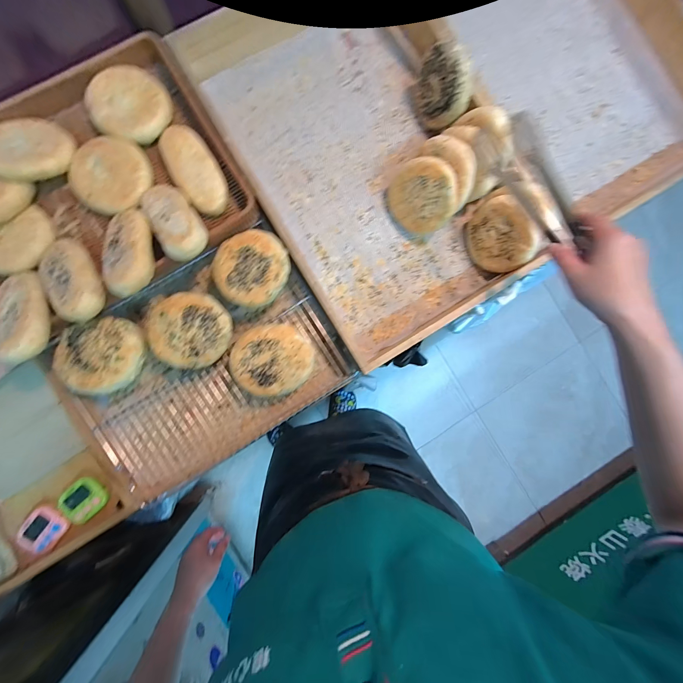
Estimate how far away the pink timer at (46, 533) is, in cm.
48.4
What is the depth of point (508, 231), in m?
0.50
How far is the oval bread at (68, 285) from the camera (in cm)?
41.7
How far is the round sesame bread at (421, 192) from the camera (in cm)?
50.2
